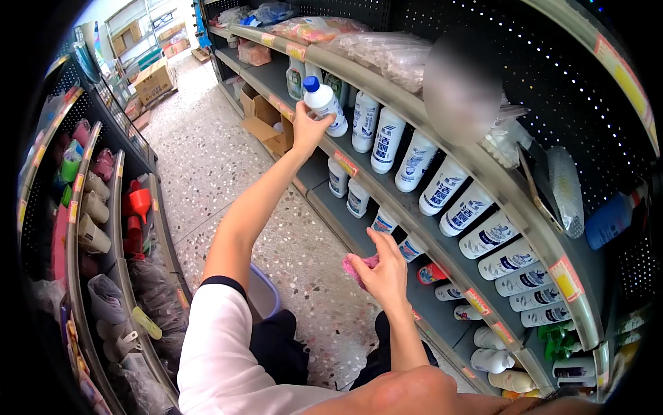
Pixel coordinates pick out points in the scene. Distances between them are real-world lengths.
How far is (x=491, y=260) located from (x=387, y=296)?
300mm

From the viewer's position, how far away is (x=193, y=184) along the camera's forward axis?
41.14 inches

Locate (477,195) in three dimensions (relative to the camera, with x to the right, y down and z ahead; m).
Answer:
(0.257, -0.028, 0.342)

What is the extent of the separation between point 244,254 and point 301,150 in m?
0.23

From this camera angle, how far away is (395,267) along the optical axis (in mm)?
314

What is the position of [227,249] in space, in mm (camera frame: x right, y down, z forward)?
(-172, 58, 284)

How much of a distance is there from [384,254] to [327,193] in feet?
2.05

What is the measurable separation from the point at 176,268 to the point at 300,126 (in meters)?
0.89

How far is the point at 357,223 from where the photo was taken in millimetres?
877

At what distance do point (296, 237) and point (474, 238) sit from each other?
74.4cm

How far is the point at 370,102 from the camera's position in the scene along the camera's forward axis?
17.67 inches

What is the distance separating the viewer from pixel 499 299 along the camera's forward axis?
42.0 centimetres

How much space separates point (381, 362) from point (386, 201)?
0.40 metres

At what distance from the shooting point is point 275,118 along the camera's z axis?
2.892 feet

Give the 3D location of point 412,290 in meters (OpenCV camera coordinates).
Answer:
(0.269, 0.300, 0.735)

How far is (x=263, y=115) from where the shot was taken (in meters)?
0.87

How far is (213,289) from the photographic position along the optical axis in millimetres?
201

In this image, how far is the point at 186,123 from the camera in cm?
132.6
